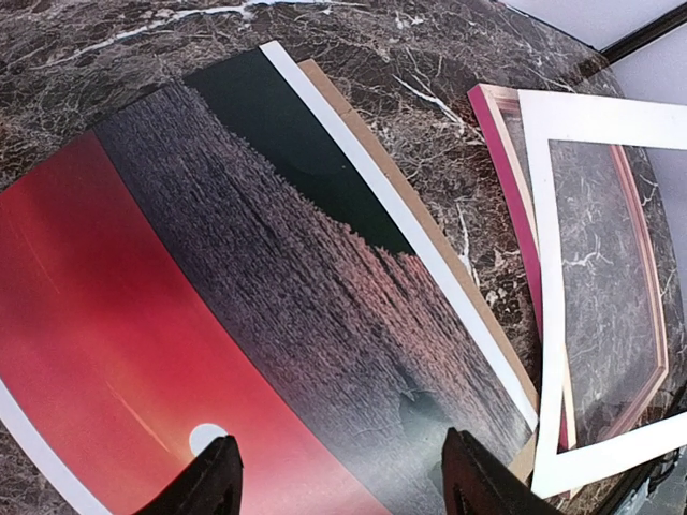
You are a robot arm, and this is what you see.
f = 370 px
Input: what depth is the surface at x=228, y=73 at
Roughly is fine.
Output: 23 centimeters
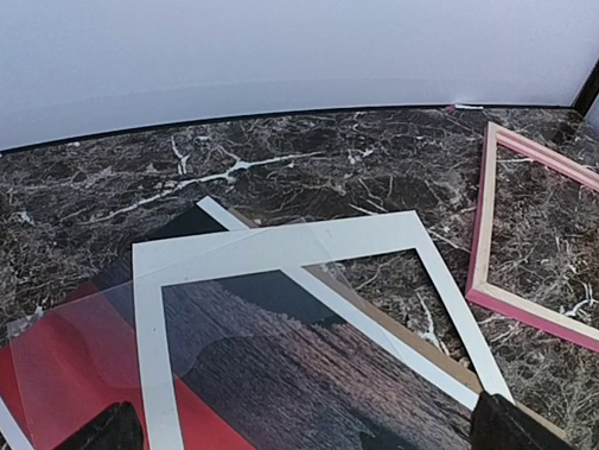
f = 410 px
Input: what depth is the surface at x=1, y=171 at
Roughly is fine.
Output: 40 centimeters
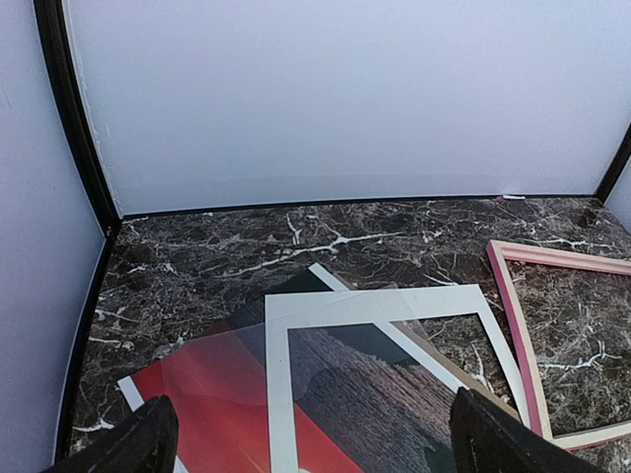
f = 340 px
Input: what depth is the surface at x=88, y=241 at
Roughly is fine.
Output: 47 centimeters
